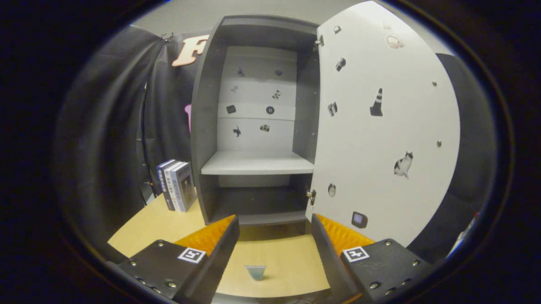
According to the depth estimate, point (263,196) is 57.9 cm from the camera.
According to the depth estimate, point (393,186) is 17.2 cm from the camera.
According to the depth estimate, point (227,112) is 61.5 cm from the camera.
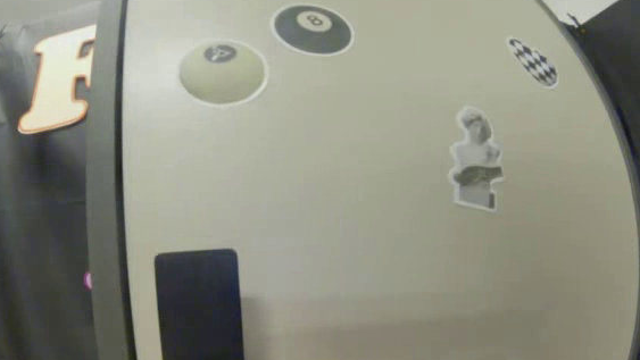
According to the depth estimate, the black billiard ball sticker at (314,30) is 19.7 cm from the camera.
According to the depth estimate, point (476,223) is 17.9 cm from the camera.
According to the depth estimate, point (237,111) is 17.1 cm from the camera.
